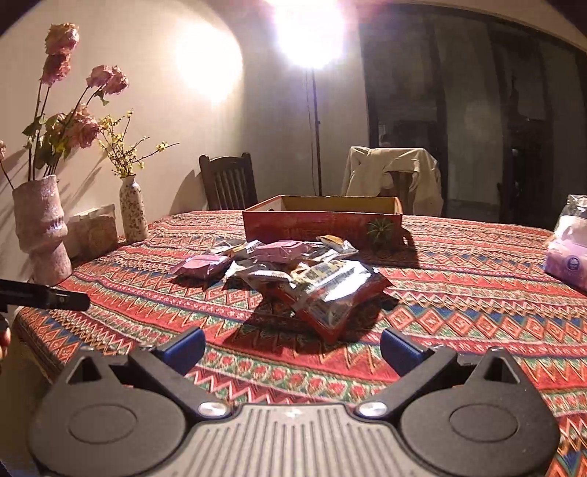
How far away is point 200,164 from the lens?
104.9 cm

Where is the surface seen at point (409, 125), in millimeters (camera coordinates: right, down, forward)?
(874, -1062, 1754)

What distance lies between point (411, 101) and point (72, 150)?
2116mm

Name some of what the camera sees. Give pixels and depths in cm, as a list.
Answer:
- red box (323, 220): 51.3 cm

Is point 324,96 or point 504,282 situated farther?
point 324,96

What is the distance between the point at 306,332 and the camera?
28.1 cm

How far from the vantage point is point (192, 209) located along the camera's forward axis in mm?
1064

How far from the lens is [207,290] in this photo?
386 mm

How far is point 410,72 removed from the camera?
157.8 cm

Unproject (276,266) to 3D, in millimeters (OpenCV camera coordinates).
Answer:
(-27, 2, 413)

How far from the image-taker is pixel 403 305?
31.3 centimetres

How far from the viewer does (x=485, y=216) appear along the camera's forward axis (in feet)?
5.85

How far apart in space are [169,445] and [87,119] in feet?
1.89

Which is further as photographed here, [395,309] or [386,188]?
[386,188]

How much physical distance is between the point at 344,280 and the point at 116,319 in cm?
30.6

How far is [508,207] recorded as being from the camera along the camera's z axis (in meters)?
1.67

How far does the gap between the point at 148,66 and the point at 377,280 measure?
1.04 m
